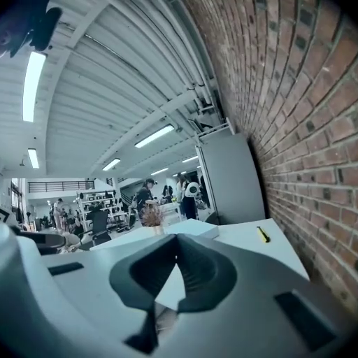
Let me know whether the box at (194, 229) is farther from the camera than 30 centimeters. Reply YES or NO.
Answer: YES.
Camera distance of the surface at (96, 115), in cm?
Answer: About 175.2 centimeters.
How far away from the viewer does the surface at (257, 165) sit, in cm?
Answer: About 107.2 centimeters.
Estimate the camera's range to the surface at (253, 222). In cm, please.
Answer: About 58.6 centimeters.
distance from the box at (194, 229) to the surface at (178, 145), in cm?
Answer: About 402.2 centimeters.
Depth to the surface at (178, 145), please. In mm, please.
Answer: About 4267 millimeters.
